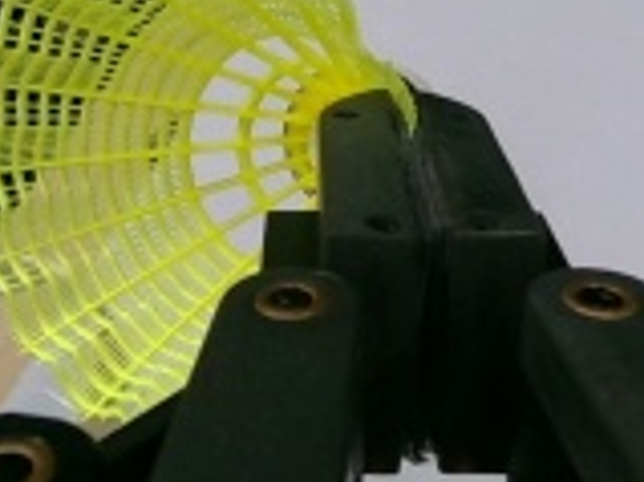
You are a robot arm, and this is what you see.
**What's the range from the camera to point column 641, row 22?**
429 mm

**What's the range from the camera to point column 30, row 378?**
431 mm

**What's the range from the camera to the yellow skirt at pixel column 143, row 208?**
165 mm

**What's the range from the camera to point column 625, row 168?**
389 mm

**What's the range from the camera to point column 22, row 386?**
430 mm

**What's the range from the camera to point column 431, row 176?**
98 mm

